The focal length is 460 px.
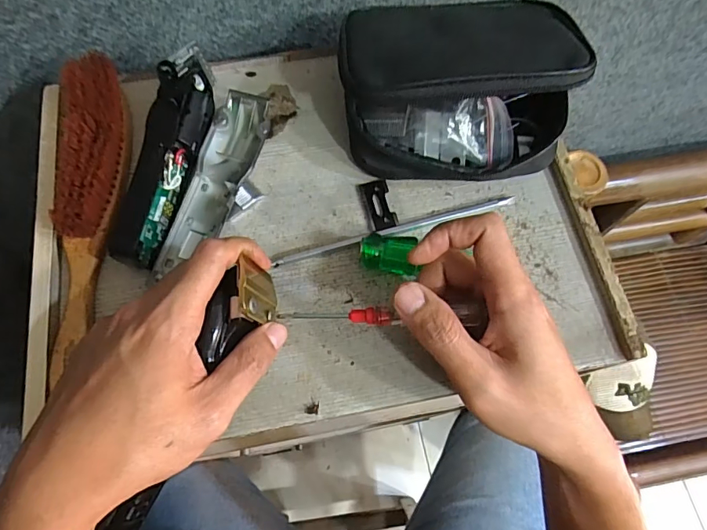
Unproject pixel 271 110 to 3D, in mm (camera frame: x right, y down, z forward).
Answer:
(-68, -127, 379)

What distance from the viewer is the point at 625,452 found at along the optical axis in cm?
85.3

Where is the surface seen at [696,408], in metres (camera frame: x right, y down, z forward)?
(0.655, 0.275, 0.877)

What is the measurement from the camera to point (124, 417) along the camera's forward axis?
21.3 cm

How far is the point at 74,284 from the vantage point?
31.3cm

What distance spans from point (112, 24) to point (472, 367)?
0.387m

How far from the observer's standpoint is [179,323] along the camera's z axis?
0.235 metres

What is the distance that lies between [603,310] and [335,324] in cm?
18.8

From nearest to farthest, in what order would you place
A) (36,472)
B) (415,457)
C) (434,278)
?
1. (36,472)
2. (434,278)
3. (415,457)

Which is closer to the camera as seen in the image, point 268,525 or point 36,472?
point 36,472

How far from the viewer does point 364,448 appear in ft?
3.706

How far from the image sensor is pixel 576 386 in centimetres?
24.5

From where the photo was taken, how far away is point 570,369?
244 mm

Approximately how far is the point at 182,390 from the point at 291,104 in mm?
251

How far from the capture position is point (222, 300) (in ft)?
0.869

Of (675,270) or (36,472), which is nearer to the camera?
(36,472)

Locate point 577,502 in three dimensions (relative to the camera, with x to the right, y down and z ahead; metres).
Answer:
(0.133, 0.142, 0.272)

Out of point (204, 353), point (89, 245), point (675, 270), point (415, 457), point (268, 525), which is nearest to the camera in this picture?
point (204, 353)

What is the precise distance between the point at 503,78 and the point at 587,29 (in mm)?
289

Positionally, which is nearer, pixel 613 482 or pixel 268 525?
pixel 613 482

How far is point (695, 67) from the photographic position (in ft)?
1.890

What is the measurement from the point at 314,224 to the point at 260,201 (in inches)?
1.81

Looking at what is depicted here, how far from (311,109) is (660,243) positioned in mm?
925
